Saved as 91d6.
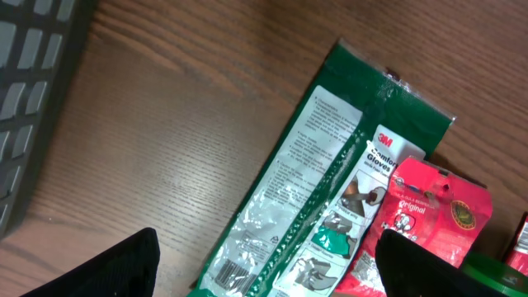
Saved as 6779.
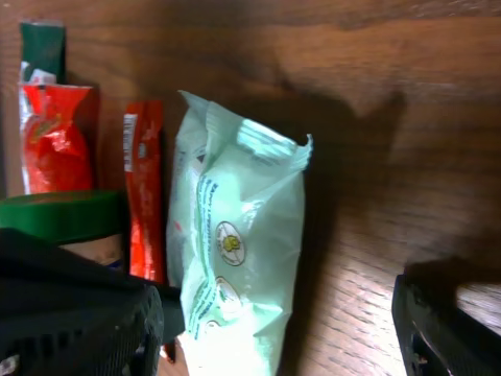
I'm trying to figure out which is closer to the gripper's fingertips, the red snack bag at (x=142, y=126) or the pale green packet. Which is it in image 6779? pale green packet
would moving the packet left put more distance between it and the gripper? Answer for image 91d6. no
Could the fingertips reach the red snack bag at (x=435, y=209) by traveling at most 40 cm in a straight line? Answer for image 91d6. yes
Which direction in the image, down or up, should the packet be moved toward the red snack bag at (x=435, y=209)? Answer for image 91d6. down
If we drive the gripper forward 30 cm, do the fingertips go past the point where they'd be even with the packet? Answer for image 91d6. yes
